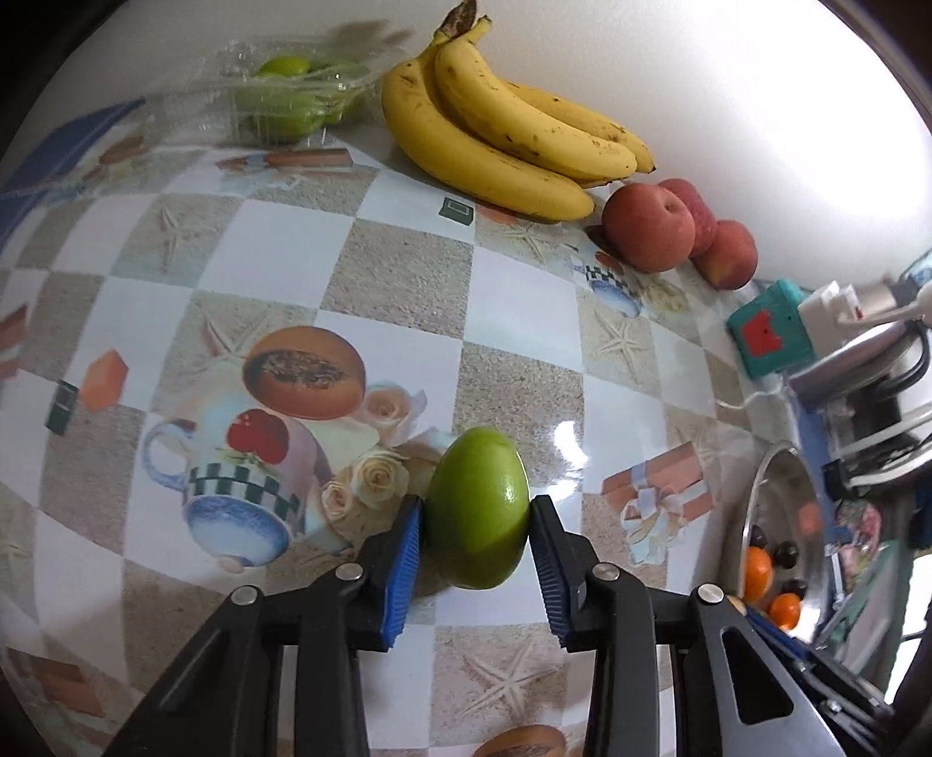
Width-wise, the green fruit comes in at 0.03 metres.
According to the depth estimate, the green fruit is 0.10 metres from the camera.
